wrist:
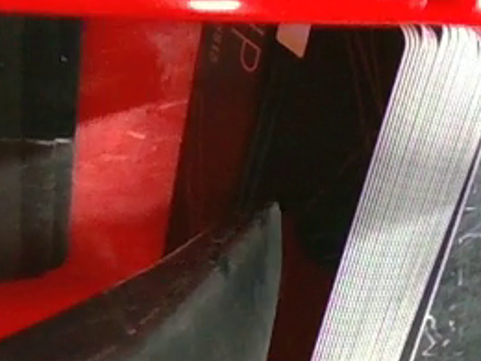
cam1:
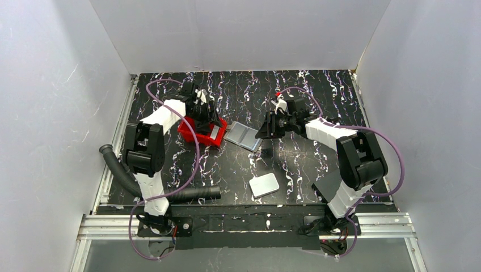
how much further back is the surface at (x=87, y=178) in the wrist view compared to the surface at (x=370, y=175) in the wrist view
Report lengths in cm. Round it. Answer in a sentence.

With the surface at (x=370, y=175) in the wrist view set to zero depth, the surface at (x=87, y=178) in the wrist view sits at 5 cm.

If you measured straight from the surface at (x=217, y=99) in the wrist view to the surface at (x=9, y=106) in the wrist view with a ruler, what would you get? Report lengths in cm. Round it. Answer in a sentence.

distance from the surface at (x=217, y=99) in the wrist view to the surface at (x=9, y=106) in the wrist view is roughly 4 cm

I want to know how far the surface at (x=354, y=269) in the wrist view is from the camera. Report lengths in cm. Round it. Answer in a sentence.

The camera sees the surface at (x=354, y=269) in the wrist view at a depth of 14 cm.

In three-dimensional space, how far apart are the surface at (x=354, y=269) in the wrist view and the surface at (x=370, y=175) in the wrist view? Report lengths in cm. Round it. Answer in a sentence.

A string stretched from the surface at (x=354, y=269) in the wrist view to the surface at (x=370, y=175) in the wrist view would measure 2 cm.

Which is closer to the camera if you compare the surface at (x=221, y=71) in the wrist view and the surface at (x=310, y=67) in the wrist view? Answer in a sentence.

From the camera's viewpoint, the closer of the surface at (x=221, y=71) in the wrist view and the surface at (x=310, y=67) in the wrist view is the surface at (x=310, y=67) in the wrist view.

